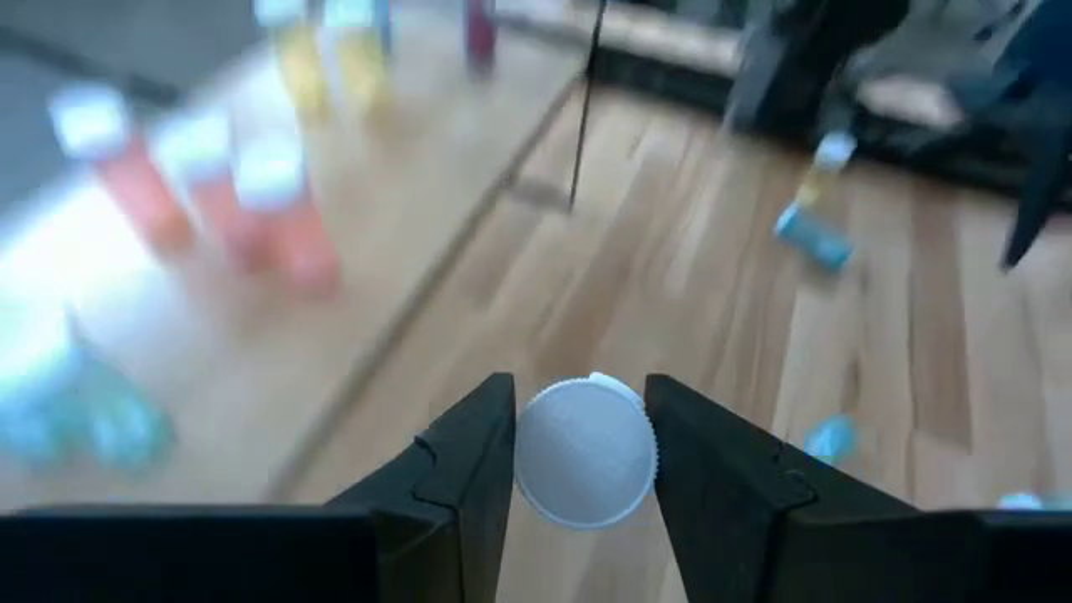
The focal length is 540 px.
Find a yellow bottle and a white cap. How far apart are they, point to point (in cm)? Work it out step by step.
Yellow bottle: pixel (298, 66), depth ≈ 31.2 cm
White cap: pixel (587, 451), depth ≈ 9.4 cm
Gap across the image ≈ 22.1 cm
Depth gap = 31.2 − 9.4 = 21.8 cm
Distance = √(gap across the image² + depth gap²) = √(22.1² + 21.8²) = 31.0 cm
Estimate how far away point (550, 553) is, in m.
0.32
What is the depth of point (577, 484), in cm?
9.3
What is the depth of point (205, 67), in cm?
205.3
